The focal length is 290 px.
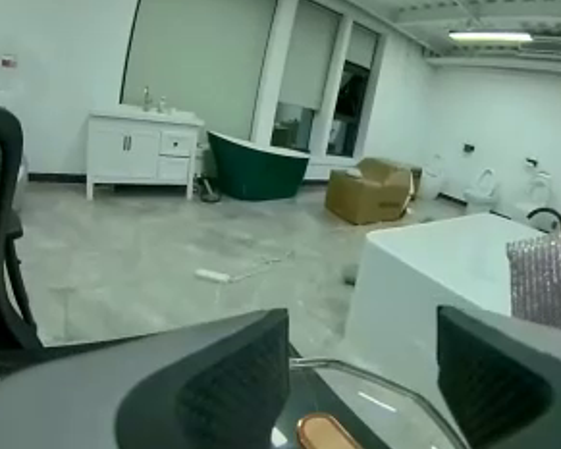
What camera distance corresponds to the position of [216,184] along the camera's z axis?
3.261 m

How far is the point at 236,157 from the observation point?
292.8cm

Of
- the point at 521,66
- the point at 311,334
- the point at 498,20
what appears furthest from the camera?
the point at 521,66

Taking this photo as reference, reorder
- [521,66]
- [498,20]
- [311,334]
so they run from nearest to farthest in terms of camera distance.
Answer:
[311,334], [498,20], [521,66]

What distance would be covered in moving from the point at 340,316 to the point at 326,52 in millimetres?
3563

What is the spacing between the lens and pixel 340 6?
10.721ft

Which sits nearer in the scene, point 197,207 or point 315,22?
point 197,207

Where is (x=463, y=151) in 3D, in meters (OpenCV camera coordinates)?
(3.047, -1.178, 4.124)

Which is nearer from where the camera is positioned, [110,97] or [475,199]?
[110,97]

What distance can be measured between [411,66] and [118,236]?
476.4cm

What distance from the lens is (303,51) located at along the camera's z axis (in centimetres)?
347.5

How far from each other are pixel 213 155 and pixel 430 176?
335.9 centimetres

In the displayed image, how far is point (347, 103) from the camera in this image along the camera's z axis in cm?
416.1

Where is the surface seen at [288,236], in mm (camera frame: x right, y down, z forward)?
(63, 99, 2521)

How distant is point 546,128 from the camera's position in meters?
2.865

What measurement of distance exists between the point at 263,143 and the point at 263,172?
731 mm

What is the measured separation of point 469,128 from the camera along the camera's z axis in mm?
3955

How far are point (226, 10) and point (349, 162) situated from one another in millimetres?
2787

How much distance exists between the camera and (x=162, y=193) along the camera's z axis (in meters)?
2.989

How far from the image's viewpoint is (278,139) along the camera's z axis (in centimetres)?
393.5

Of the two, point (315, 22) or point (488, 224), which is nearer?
point (488, 224)

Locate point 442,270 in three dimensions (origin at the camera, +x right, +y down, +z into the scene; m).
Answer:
(0.615, 0.202, 1.025)

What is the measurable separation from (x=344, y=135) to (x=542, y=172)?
314.7 centimetres
